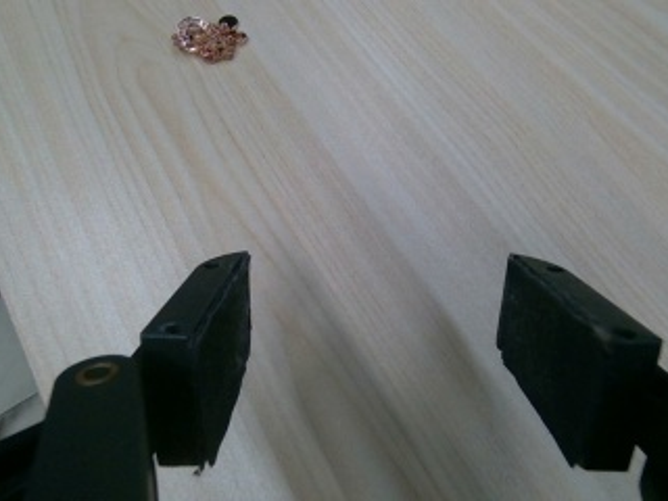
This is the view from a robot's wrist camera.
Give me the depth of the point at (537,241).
133 millimeters
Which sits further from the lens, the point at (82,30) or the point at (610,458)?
the point at (82,30)
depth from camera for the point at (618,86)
147 millimeters
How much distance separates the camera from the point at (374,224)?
136 millimeters
